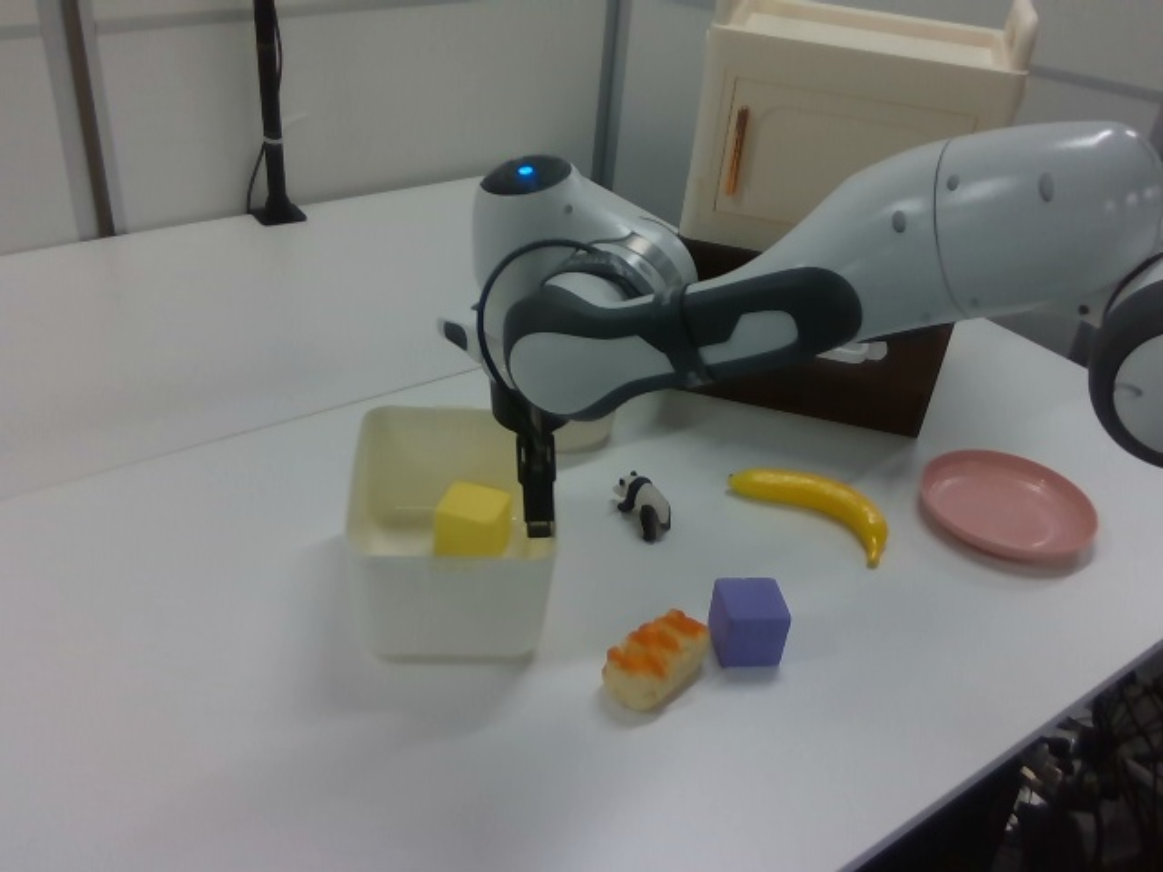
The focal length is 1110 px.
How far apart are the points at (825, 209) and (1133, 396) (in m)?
0.21
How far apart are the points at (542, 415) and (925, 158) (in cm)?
39.6
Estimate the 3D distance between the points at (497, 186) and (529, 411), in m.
0.20
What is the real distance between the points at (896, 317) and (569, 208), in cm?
25.8
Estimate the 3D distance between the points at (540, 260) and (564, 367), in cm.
12.0
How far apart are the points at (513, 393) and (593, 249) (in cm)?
17.2
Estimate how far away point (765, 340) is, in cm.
68.5
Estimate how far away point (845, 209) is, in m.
0.67
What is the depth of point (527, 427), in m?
0.94
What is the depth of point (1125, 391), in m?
0.56
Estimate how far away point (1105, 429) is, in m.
0.59
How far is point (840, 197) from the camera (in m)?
0.68
